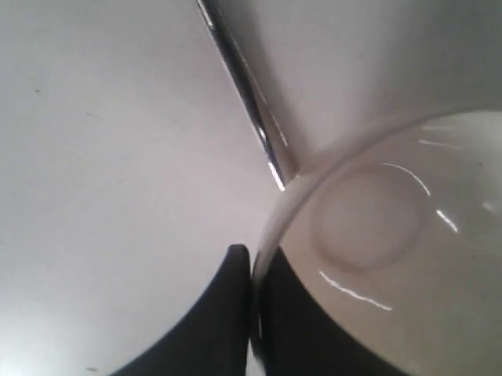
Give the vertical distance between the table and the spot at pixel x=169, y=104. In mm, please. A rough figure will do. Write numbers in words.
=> Zero millimetres.
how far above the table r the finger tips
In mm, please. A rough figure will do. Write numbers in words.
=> Fifty millimetres.
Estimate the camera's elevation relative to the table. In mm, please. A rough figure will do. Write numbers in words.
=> One hundred fifty millimetres.
